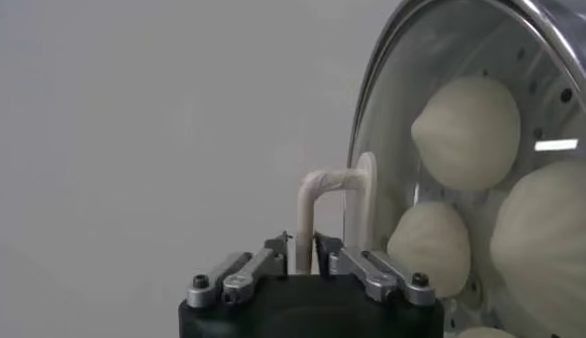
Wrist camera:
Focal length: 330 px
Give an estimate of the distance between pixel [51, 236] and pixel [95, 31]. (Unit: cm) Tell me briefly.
Pixel [51, 236] and pixel [95, 31] sit about 34.3 cm from each other.
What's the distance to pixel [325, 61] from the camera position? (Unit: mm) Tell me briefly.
The depth of pixel [325, 61] is 598 mm.
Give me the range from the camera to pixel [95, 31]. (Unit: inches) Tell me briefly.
The range from the camera to pixel [95, 31] is 21.6 in.
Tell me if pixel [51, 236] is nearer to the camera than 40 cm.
No.
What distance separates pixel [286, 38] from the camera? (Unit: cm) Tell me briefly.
The depth of pixel [286, 38] is 59.5 cm.
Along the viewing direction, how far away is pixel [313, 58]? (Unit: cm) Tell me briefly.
The range from the camera to pixel [313, 58] is 59.6 cm.
